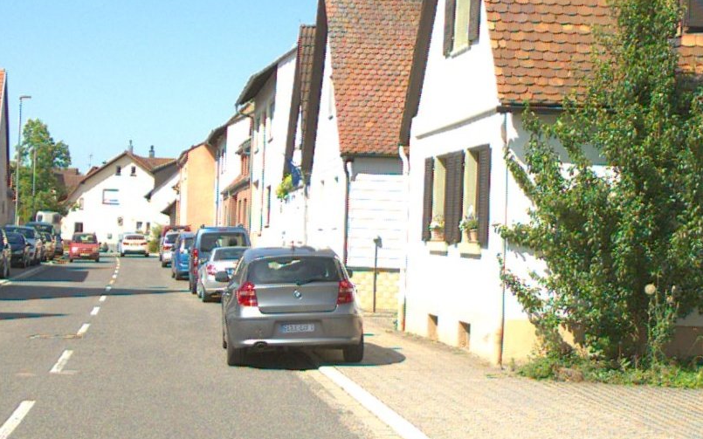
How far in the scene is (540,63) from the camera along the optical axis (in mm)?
17867

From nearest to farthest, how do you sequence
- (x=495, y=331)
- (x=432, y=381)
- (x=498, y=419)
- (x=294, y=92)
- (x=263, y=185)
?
(x=498, y=419) → (x=432, y=381) → (x=495, y=331) → (x=294, y=92) → (x=263, y=185)

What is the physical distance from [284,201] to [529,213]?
31720 mm

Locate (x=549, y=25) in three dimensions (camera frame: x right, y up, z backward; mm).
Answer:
(2570, 2388, -18305)

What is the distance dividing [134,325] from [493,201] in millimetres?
7655

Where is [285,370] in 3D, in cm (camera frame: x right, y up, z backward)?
(-77, -169, -1647)

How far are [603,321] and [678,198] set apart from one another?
5.68ft

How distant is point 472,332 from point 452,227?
1761mm

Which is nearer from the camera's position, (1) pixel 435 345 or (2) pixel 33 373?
(2) pixel 33 373

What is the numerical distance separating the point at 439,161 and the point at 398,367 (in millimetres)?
6523

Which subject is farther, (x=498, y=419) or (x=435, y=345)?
(x=435, y=345)

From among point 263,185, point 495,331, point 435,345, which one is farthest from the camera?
point 263,185

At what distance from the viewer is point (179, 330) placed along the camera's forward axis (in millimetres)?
22871

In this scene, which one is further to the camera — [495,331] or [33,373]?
[495,331]

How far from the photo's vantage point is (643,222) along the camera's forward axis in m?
16.4

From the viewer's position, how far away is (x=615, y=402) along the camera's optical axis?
13.0 metres

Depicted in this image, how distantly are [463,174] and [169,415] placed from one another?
9.28 m

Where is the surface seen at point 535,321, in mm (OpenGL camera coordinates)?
(2299, -1221, -17555)

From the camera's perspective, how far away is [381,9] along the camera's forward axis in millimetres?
33630

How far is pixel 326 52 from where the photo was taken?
35846 millimetres

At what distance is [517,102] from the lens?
17.4 metres

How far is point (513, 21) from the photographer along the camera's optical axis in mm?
18362

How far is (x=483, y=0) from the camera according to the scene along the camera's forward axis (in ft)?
65.1
